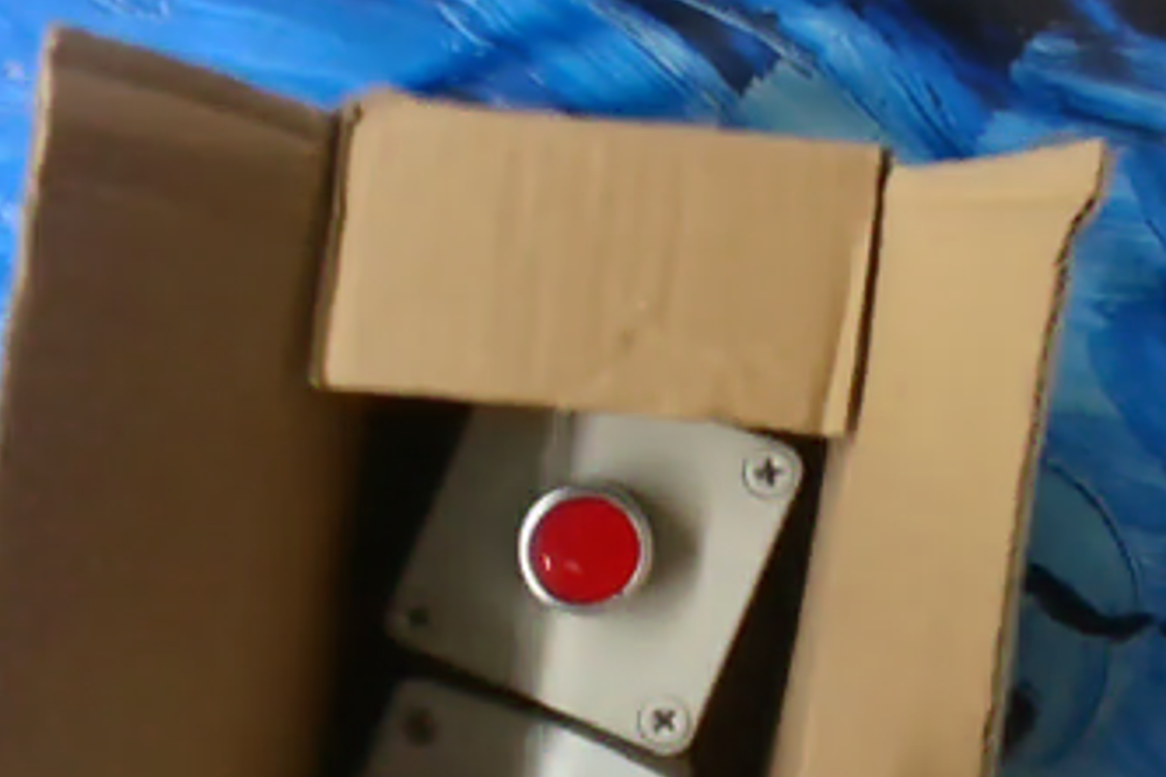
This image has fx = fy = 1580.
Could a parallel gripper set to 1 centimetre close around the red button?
No.
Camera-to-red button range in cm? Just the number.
33.6
